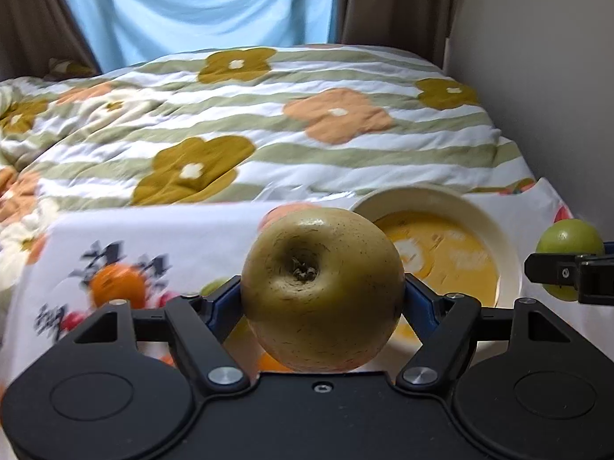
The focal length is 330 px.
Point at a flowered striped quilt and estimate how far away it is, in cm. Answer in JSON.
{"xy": [262, 121], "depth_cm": 82.3}
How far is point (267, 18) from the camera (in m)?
1.35
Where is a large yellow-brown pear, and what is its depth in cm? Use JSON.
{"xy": [322, 288], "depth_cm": 11.0}
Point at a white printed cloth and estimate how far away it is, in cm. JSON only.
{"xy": [174, 231], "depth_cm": 35.2}
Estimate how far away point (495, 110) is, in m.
1.08
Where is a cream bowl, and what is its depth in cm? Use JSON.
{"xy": [508, 245], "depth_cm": 31.5}
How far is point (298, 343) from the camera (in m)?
0.11
